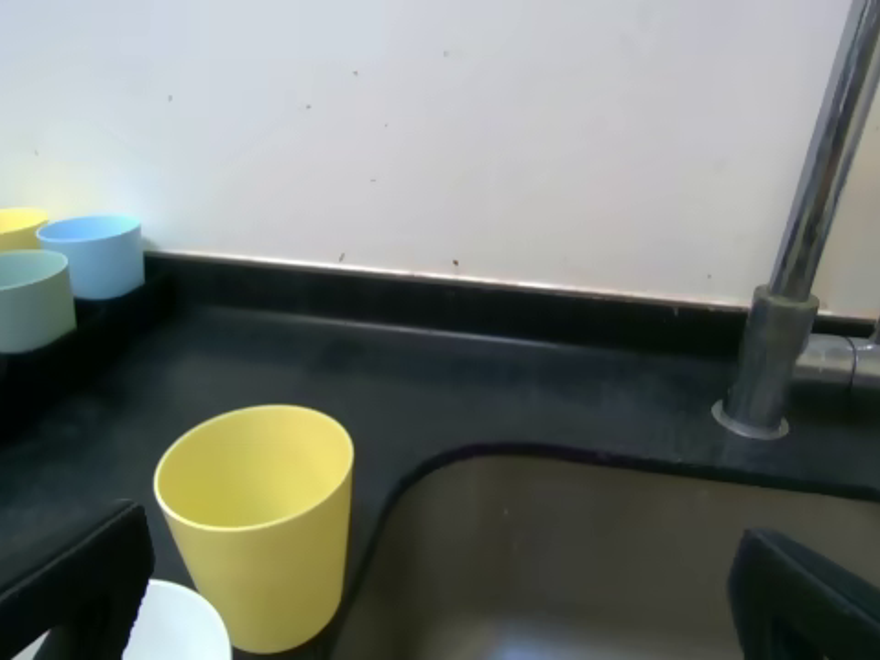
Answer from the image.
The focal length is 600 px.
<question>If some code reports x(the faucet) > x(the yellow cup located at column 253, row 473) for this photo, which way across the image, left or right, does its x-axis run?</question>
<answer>right</answer>
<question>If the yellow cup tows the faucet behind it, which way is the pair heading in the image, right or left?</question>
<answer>left</answer>
